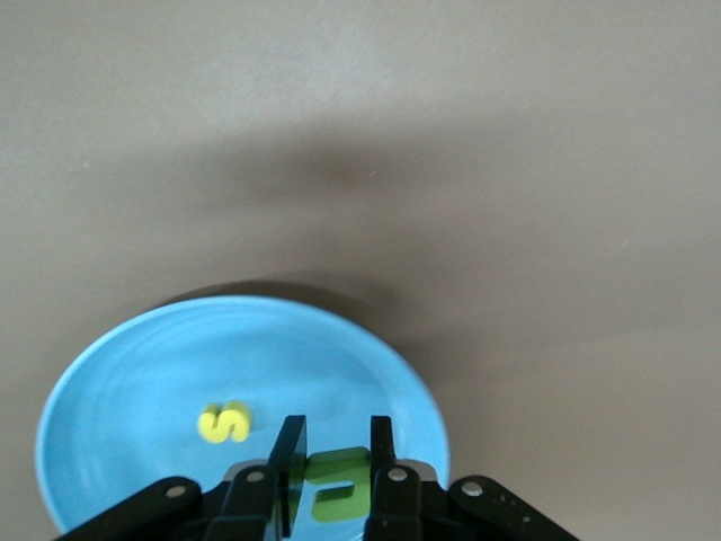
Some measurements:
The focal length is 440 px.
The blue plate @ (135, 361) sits 8.1 inches from the camera.
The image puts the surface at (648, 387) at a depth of 9.7 inches.
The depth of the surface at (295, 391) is 8.8 inches.
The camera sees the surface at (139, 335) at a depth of 7.8 inches.
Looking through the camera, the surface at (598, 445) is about 10.1 inches away.
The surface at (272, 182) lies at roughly 7.7 inches from the camera.
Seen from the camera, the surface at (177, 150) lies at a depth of 7.4 inches.
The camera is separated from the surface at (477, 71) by 7.3 inches.
